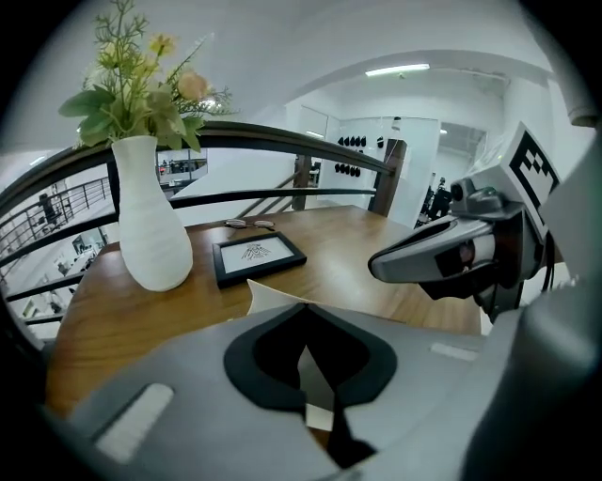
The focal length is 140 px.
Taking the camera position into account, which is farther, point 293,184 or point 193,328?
point 293,184

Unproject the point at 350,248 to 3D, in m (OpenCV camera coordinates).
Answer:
(0.112, 0.025, 0.325)

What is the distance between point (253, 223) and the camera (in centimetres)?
37.5

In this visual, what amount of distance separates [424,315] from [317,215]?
0.42 m

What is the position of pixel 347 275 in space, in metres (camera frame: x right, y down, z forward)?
(0.079, 0.067, 0.240)

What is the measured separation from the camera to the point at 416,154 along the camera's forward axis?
2.05m

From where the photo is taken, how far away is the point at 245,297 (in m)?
0.18

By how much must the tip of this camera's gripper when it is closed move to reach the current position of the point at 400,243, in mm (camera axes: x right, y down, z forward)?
(87, -48, 13)

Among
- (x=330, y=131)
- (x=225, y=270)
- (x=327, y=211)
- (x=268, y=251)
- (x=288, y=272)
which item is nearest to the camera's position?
(x=225, y=270)

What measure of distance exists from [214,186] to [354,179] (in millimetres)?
3071

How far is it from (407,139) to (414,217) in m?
1.58

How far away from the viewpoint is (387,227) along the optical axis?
0.49 meters

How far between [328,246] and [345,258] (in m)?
0.05

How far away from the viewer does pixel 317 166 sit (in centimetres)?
372.3

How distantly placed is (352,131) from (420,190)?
84.95 inches

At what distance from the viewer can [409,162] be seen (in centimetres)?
219.2

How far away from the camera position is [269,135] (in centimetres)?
39.4

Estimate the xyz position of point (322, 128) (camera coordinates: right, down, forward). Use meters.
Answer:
(0.489, -2.810, 3.062)

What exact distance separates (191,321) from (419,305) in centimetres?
33.1

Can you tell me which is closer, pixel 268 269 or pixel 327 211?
pixel 268 269

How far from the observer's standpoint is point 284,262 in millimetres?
234

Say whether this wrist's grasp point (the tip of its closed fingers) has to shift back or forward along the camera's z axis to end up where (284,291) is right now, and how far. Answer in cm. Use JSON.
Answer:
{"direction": "forward", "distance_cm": 8.5}

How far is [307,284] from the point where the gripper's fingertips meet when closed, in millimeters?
105

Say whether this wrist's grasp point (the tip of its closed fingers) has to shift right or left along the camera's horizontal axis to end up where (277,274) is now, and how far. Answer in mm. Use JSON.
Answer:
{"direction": "left", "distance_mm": 49}

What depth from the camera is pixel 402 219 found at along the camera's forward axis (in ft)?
8.67

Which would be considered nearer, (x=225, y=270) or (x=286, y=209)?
(x=225, y=270)

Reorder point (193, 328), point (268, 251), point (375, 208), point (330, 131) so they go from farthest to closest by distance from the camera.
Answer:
1. point (330, 131)
2. point (375, 208)
3. point (268, 251)
4. point (193, 328)
